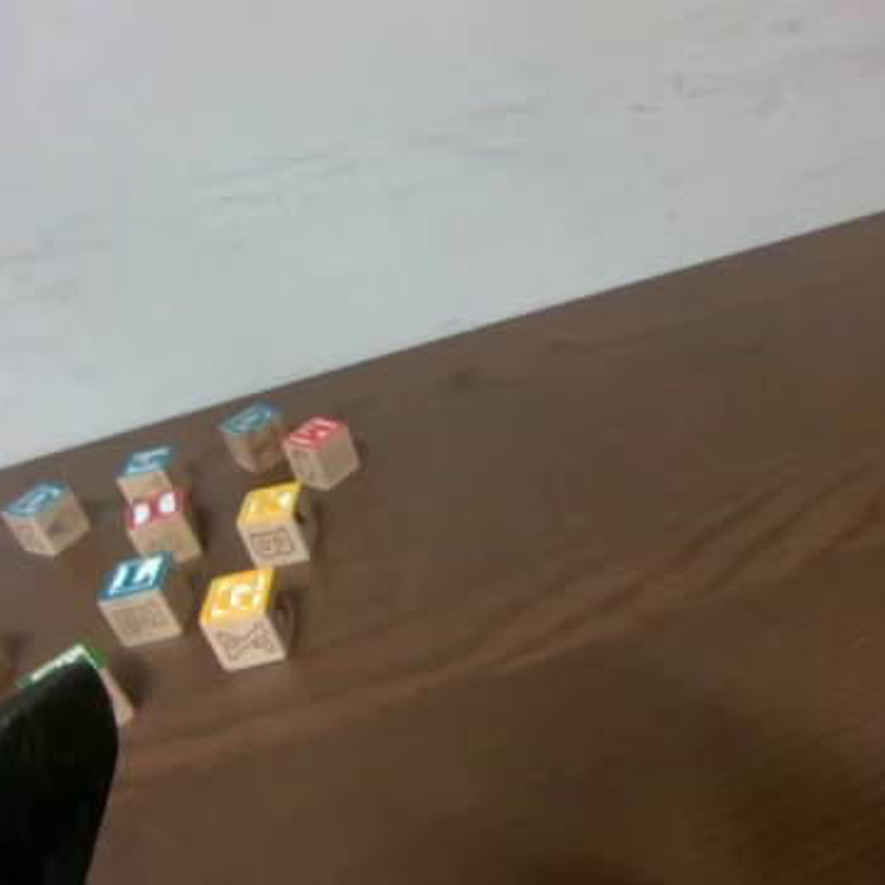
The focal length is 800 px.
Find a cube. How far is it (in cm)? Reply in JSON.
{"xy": [143, 598], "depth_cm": 36.9}
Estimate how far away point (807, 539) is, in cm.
35.4
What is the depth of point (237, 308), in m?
0.582
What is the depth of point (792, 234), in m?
0.662
